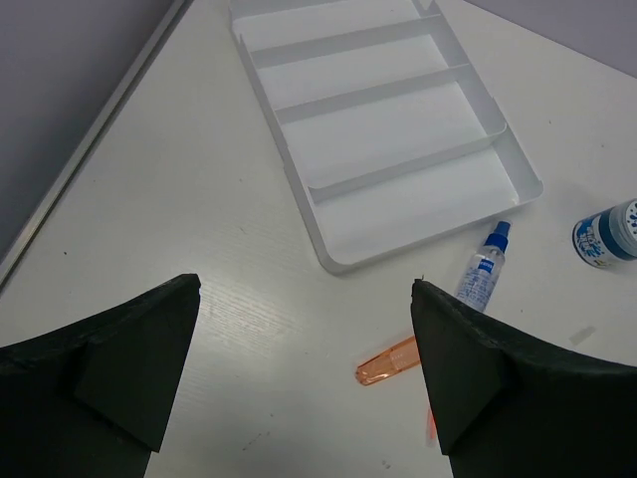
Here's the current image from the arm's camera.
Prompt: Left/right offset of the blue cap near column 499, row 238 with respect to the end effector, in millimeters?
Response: Right 205 millimeters

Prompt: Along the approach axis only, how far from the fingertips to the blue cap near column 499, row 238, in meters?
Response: 0.20 meters

